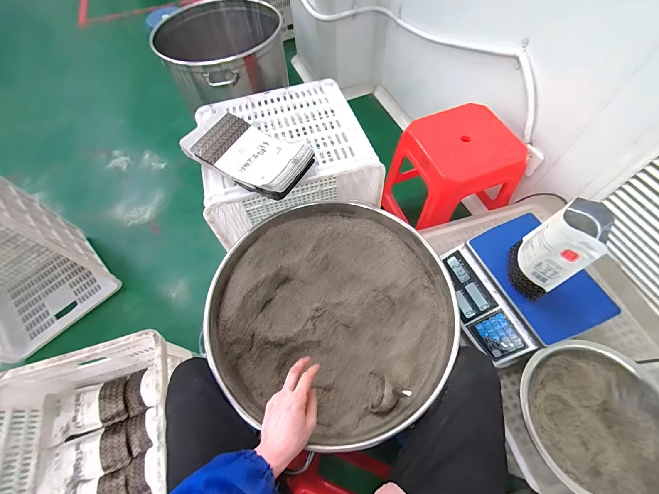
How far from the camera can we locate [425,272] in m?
0.712

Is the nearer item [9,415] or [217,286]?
[217,286]

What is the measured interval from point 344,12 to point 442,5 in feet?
1.503

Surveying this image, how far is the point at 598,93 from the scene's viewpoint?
761 mm

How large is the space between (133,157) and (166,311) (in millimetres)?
961

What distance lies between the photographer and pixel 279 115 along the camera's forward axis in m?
0.816

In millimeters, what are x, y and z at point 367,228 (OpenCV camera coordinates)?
(95, -47, 732)

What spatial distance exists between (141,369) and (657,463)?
124.1 centimetres

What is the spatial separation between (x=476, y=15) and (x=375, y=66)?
53.1cm

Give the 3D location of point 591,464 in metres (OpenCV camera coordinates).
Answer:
(0.478, 0.397, 0.537)

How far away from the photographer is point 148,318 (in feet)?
4.166

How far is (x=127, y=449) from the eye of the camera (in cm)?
82.1

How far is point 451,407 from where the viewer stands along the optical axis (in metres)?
0.498

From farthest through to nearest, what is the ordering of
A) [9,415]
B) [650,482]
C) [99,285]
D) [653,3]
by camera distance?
[99,285]
[9,415]
[653,3]
[650,482]

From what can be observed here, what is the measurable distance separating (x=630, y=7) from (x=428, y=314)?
0.842 metres

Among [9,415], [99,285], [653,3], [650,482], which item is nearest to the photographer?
[650,482]

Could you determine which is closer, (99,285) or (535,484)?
(535,484)

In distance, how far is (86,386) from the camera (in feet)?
2.932

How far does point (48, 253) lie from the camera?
4.166 ft

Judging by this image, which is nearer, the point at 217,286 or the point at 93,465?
the point at 217,286

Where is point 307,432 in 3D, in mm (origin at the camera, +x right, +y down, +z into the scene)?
(-36, 303, 481)

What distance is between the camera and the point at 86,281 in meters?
1.229

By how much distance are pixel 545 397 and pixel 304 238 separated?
24.40 inches
